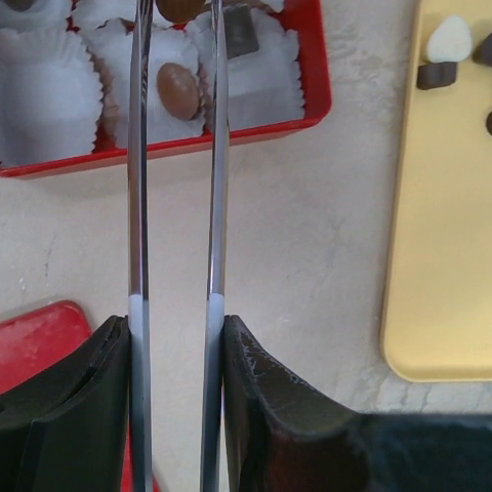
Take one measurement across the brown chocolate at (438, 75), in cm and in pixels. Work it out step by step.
Physical size: about 2.6 cm
Opposite edges: (417, 78), (457, 73)
Size in pixels = sqrt((457 - 417)^2 + (78 - 73)^2) = 40 px
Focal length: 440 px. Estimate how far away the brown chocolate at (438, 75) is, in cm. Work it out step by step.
Depth = focal length * physical size / size in pixels = 440 * 2.6 / 40 = 28.6 cm
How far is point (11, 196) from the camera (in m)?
0.29
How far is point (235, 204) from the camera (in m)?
0.31
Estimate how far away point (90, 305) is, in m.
0.31
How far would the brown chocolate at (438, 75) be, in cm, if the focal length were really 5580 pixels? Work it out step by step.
Depth = focal length * physical size / size in pixels = 5580 * 2.6 / 40 = 362.7 cm
